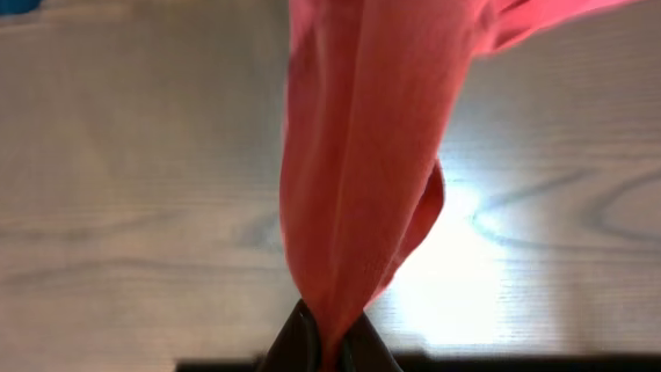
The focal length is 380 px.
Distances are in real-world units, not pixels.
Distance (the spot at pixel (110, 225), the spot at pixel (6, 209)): 124mm.
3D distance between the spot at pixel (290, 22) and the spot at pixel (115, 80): 166mm.
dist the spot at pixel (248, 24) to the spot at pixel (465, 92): 175mm.
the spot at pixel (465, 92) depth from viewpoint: 287mm.
